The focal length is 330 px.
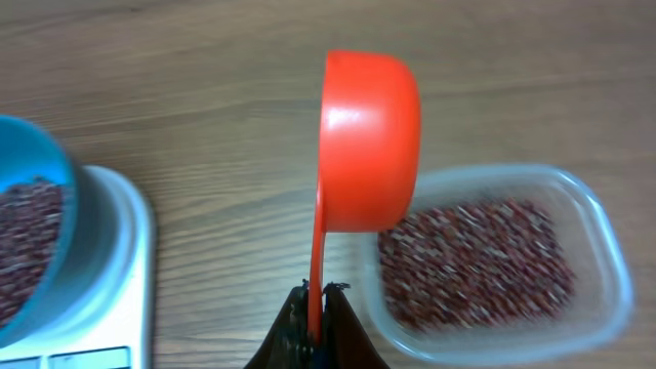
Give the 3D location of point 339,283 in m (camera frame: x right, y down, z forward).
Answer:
(0.012, 0.085, 0.282)

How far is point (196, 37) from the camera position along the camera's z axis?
0.38m

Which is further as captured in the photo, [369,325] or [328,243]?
[328,243]

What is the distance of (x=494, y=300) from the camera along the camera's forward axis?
0.790ft

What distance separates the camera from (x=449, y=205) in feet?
0.85

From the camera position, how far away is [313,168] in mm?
317

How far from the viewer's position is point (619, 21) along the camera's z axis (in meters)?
0.34

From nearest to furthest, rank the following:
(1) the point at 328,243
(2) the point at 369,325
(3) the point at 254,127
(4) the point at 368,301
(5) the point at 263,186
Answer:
(4) the point at 368,301 < (2) the point at 369,325 < (1) the point at 328,243 < (5) the point at 263,186 < (3) the point at 254,127

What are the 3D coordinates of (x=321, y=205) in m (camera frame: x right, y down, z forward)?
(-0.001, 0.006, 0.092)

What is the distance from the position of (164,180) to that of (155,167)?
1.9 cm

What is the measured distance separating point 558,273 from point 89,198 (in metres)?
0.34

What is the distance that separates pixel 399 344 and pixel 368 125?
157 mm

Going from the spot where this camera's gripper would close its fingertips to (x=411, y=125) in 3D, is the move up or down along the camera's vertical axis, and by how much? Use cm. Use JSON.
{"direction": "up", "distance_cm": 5.1}

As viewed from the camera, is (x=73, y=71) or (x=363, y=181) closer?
(x=363, y=181)

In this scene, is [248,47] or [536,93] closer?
[536,93]

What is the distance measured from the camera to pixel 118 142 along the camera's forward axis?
345 millimetres

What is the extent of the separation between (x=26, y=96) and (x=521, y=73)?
1.762ft

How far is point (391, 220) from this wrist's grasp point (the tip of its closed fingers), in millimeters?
33

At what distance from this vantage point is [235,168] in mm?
324

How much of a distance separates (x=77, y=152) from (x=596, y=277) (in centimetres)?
46.5

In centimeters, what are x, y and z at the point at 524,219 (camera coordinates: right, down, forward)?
(15.1, 2.8, 25.2)

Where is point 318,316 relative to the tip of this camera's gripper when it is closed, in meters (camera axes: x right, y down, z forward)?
(-0.001, -0.005, -0.021)

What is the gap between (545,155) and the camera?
0.30 meters

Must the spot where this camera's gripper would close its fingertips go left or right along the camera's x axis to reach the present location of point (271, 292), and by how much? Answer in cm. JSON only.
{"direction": "left", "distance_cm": 4.6}

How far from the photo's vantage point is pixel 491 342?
8.05 inches

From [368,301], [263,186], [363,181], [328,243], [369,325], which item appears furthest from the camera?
[263,186]

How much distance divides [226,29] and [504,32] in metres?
0.30
